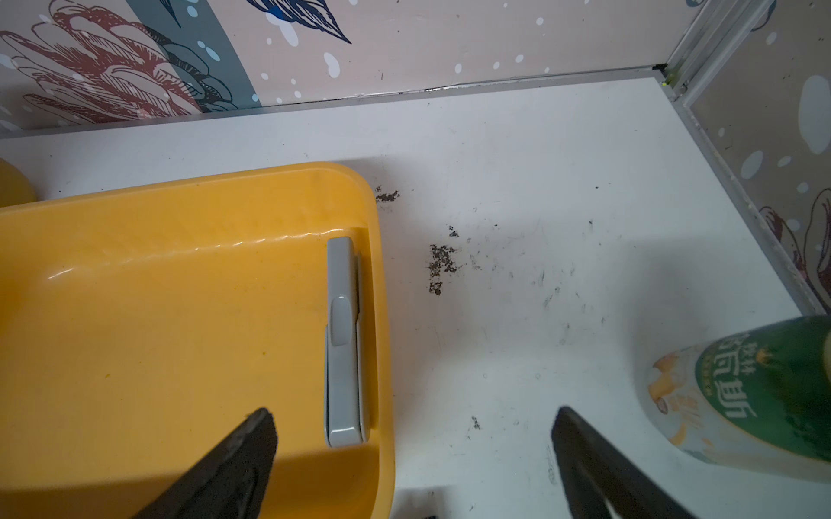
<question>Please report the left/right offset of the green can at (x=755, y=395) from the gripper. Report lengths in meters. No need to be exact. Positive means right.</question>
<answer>0.16</answer>
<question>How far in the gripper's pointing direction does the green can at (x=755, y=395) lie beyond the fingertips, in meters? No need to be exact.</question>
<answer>0.03</answer>
